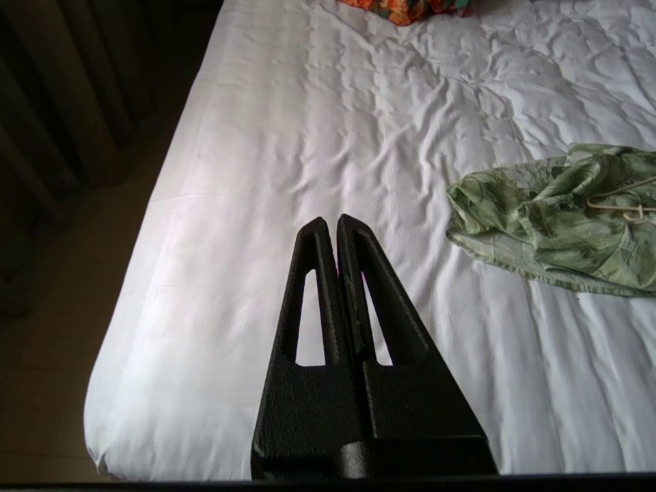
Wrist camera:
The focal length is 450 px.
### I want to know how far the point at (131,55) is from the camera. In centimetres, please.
It's 150.8 centimetres away.

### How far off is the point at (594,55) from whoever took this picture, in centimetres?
About 93.0 centimetres.

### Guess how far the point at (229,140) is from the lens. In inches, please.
Roughly 29.3 inches from the viewpoint.

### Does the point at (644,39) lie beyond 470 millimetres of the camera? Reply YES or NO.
YES

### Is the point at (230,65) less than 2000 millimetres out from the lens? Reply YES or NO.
YES

